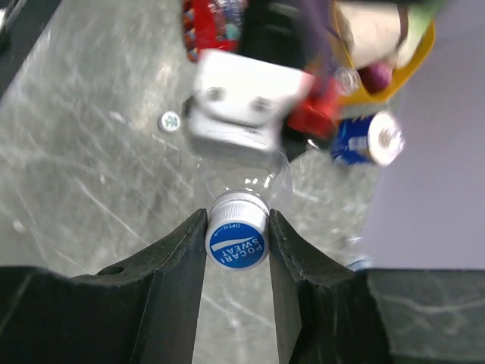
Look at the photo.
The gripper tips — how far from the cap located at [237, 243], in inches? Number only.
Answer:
0.8
